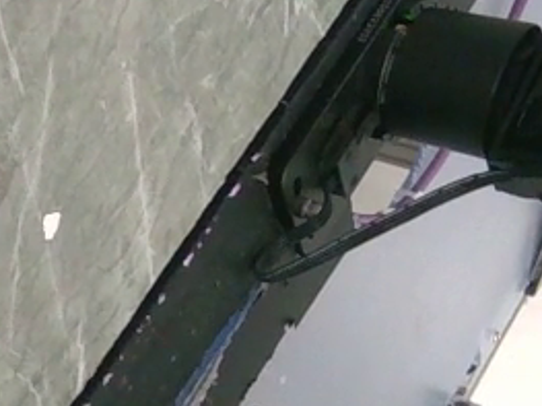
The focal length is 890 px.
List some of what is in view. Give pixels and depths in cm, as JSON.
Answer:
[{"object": "black rail", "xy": [159, 357], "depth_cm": 38.1}]

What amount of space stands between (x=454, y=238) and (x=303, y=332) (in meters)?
0.218

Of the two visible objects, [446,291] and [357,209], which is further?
[446,291]

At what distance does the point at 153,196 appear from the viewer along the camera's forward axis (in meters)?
0.345

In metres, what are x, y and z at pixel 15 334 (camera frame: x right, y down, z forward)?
(-0.087, 0.045, 0.296)

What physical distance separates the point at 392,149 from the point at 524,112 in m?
0.103

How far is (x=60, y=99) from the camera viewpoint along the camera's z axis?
0.284m

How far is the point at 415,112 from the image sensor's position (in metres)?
0.447

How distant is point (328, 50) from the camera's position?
433 millimetres

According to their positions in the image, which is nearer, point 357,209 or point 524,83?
point 524,83

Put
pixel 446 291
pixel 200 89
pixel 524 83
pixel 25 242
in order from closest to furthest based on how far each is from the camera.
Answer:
pixel 25 242
pixel 200 89
pixel 524 83
pixel 446 291

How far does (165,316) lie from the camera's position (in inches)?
14.80

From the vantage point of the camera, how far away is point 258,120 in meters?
0.396

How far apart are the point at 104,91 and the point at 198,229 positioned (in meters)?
0.100

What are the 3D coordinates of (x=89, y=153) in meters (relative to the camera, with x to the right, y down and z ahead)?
(-0.062, -0.017, 0.303)

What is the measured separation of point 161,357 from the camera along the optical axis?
1.258 feet

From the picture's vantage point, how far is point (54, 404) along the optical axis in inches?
12.85

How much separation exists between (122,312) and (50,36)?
0.122 metres
